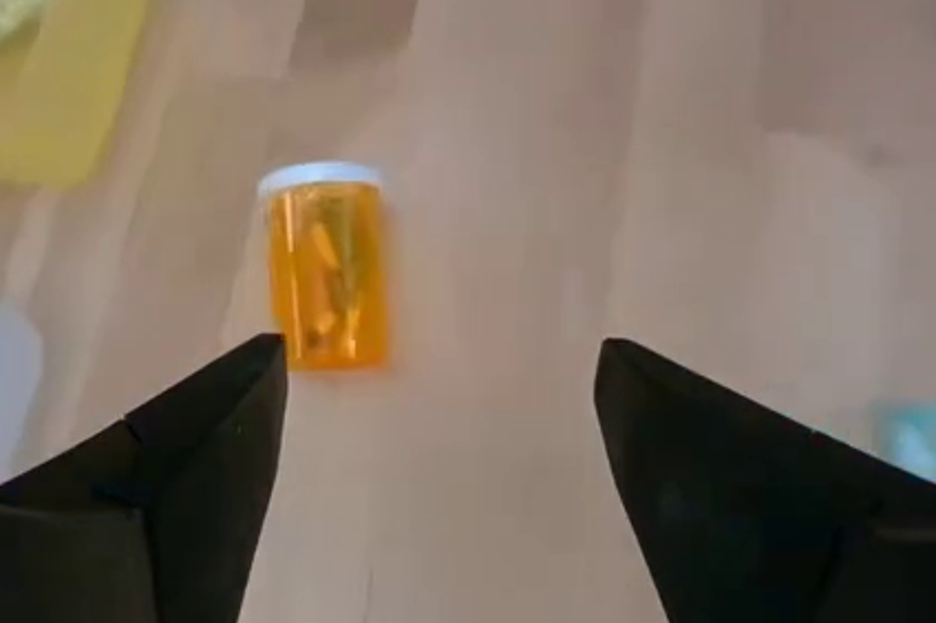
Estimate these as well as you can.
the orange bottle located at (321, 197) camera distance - 9 in
